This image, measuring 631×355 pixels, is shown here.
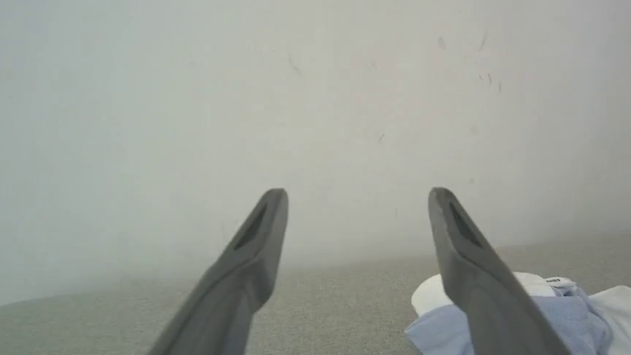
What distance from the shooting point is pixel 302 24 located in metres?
0.442

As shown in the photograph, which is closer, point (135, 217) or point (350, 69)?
point (350, 69)

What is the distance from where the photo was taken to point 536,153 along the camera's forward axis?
1.747 ft

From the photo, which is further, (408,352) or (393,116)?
(393,116)

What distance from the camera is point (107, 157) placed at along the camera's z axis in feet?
1.659

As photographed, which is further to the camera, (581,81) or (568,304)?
(581,81)

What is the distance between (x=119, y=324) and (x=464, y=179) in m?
0.473

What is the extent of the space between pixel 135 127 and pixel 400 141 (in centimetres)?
35.3

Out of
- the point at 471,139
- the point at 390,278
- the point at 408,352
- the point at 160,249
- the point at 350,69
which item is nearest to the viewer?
the point at 408,352

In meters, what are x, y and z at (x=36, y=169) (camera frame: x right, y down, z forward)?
(-0.357, -0.012, 0.508)

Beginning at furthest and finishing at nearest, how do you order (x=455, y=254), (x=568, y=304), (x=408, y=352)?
(x=408, y=352), (x=568, y=304), (x=455, y=254)

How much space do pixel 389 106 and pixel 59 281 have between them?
54.3 centimetres

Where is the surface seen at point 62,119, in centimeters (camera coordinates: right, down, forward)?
(-31.2, -7.3, 48.1)

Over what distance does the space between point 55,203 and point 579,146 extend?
783 mm

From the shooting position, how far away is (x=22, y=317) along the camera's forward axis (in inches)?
16.89

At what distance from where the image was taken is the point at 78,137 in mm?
492

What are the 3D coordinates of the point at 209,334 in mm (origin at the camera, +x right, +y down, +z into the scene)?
(-18, 27, 67)

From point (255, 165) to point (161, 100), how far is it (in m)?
0.142

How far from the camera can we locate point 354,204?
0.555 metres

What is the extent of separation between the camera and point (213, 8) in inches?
17.02

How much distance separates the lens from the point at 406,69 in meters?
0.469

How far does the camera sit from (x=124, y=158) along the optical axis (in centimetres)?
50.8

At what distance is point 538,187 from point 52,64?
2.331 ft
